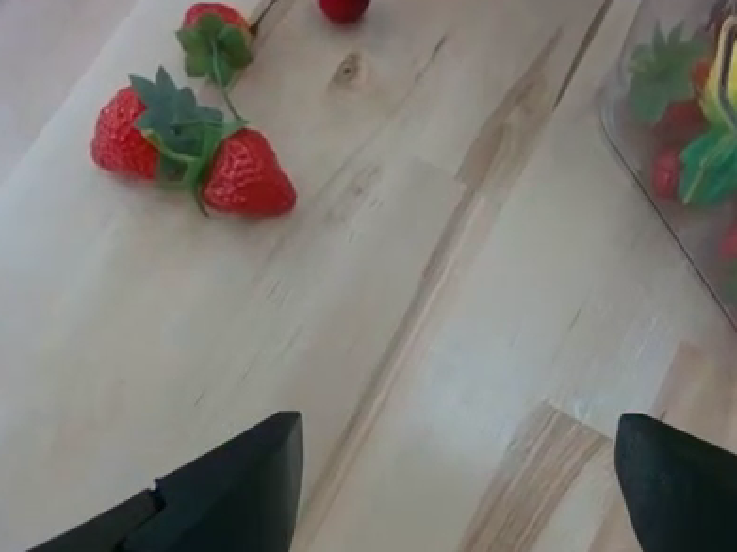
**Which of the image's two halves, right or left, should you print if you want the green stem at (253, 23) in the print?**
left

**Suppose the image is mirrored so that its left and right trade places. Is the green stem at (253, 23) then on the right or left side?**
right

